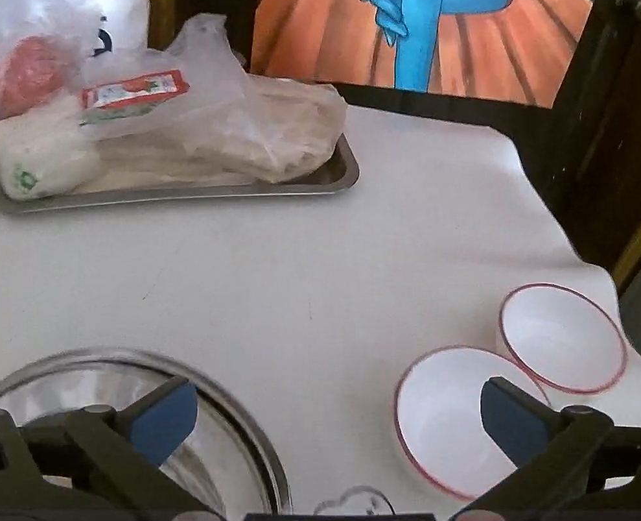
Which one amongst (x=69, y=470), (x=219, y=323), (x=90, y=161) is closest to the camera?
(x=69, y=470)

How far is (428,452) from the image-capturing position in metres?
0.241

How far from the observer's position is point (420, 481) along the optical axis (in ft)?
0.747

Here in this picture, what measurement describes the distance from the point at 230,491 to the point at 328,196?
0.842ft

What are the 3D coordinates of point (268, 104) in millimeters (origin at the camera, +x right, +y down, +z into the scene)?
(-41, -123, 368)

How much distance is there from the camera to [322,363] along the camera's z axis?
0.276 meters

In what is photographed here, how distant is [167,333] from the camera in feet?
0.901

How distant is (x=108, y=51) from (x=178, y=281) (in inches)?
8.33

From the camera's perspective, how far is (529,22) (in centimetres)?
73.8

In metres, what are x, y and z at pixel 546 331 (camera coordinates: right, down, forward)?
(0.149, 0.047, 0.295)

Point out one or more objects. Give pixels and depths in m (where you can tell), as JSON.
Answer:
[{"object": "steel tray", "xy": [334, 177], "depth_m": 0.399}, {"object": "clear glass plate", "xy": [231, 420]}]

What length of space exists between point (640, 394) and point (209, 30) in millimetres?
444

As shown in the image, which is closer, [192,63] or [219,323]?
[219,323]

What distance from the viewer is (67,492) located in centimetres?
6.4

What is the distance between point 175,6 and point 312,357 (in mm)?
401

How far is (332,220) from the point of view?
371 mm

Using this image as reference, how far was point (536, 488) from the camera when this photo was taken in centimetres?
6.4

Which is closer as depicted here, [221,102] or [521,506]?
[521,506]
